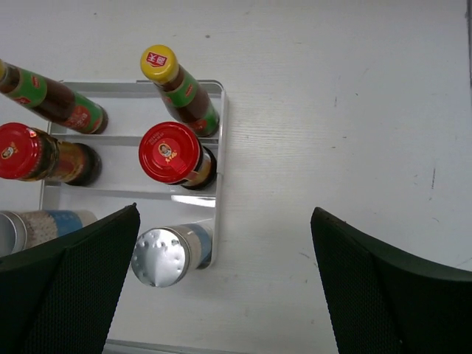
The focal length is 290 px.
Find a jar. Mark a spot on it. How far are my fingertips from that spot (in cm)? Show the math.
Where the fingertips would meet: pixel (223, 213), depth ≈ 14.9 cm
Jar: pixel (174, 158), depth ≈ 30.4 cm
Forward = object depth - fingertip depth = 30.4 - 14.9 = 15.5 cm
Right of the fingertips ≈ -5.9 cm
Down from the fingertips ≈ -4.1 cm
Distance = √(forward² + right² + down²) = √(15.5² + (-5.9)² + (-4.1)²) = 17.1 cm
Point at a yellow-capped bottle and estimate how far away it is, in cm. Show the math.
Location: (187, 102)
Opposite edges: (165, 104), (195, 79)
Apparent size = √((195 - 165)² + (104 - 79)²) = 39 px
Real size ≈ 4.2 cm
Depth = focal length × real size / apparent size = 290 × 4.2 / 39 = 31.2 cm
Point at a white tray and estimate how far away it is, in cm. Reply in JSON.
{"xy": [135, 108], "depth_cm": 45.9}
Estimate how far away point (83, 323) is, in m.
0.098
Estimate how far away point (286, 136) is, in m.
0.433
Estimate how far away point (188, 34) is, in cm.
47.0
